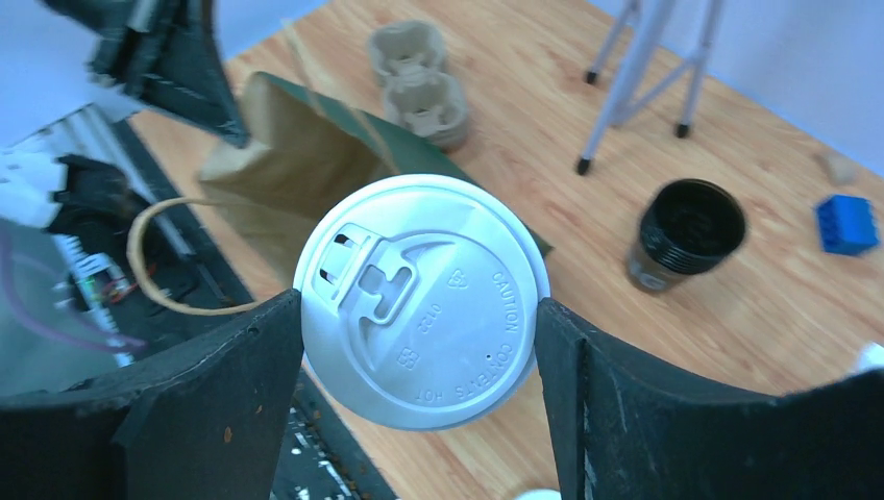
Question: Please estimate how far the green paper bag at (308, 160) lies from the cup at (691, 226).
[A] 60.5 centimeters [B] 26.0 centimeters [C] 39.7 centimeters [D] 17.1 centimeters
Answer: C

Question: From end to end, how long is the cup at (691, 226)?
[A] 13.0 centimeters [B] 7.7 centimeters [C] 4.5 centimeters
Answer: A

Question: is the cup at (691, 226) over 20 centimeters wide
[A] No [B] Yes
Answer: A

